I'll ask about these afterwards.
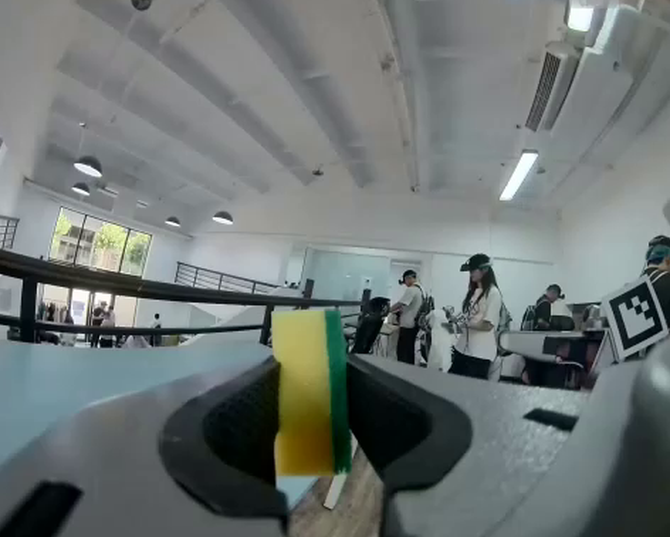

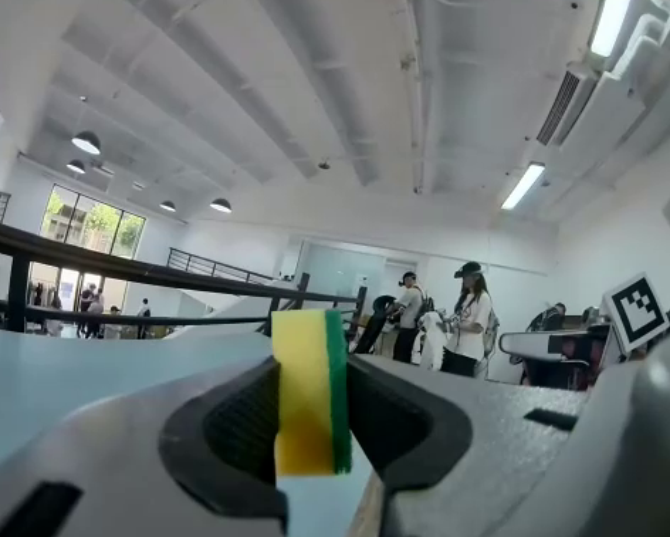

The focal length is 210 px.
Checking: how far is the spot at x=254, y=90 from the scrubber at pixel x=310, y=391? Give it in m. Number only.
4.04
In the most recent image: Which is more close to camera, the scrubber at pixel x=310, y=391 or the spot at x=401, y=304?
scrubber at pixel x=310, y=391
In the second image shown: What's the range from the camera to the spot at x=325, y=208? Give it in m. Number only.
4.99
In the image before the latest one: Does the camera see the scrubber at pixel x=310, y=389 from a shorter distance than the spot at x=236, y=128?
Yes
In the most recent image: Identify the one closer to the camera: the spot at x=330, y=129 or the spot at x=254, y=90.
spot at x=254, y=90
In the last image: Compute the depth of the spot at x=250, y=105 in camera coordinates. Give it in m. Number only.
2.87
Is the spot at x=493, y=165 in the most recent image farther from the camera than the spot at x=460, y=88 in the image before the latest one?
Yes
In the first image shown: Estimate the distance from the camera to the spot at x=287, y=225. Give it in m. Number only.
5.36
